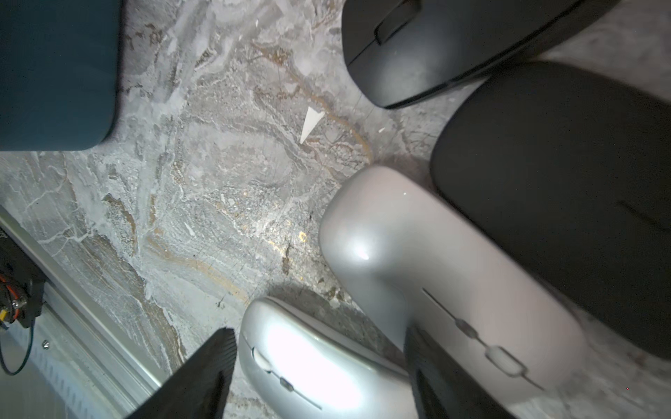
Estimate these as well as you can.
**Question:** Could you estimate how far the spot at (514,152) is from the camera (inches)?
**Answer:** 3.3 in.

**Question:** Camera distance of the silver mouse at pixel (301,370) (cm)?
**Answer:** 11.7 cm.

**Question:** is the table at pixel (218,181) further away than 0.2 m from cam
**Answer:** No.

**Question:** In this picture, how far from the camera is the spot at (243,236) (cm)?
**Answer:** 15.0 cm.

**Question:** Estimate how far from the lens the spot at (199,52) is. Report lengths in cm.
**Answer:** 14.6 cm.

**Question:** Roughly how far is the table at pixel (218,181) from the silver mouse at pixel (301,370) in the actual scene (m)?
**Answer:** 0.113 m.

